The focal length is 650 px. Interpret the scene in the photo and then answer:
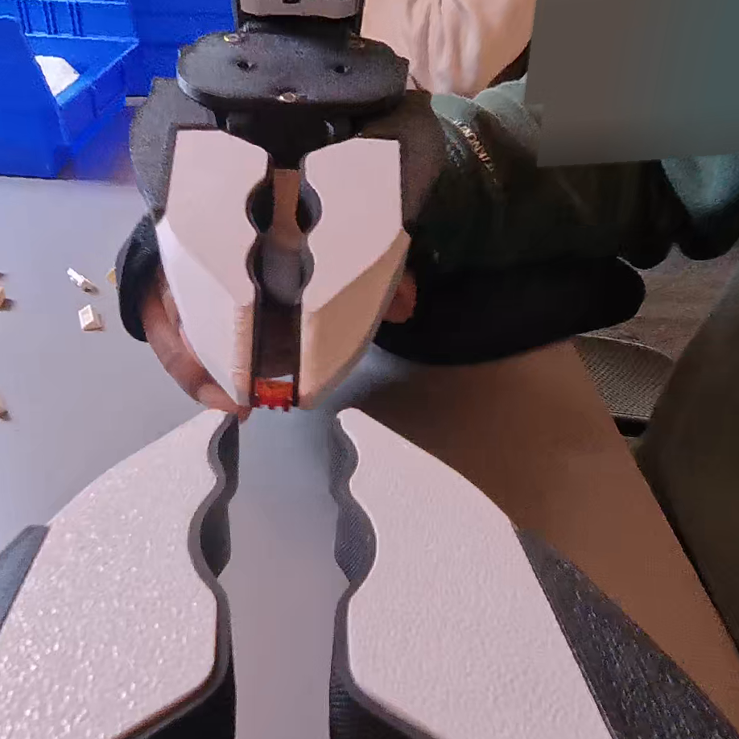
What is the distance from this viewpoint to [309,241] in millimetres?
167

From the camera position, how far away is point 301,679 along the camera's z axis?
18.8 cm

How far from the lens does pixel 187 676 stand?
0.215 ft

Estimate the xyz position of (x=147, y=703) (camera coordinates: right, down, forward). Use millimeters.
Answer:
(-24, 36, 62)

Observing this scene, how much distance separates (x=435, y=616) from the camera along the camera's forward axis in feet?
0.257

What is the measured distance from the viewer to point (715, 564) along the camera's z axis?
0.781 ft

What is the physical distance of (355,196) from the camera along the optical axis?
0.182 m

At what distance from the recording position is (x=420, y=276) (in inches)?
14.39

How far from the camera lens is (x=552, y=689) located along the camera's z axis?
70 mm

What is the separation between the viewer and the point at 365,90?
0.693ft
